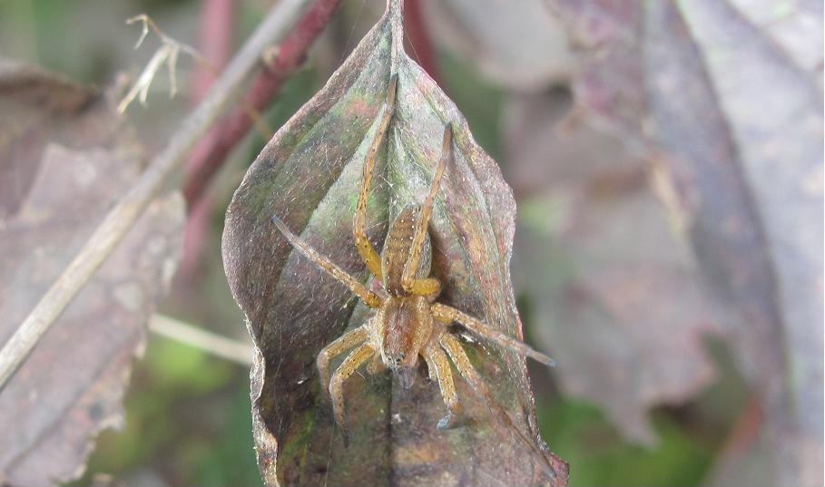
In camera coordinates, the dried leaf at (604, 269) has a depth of 18 centimetres.
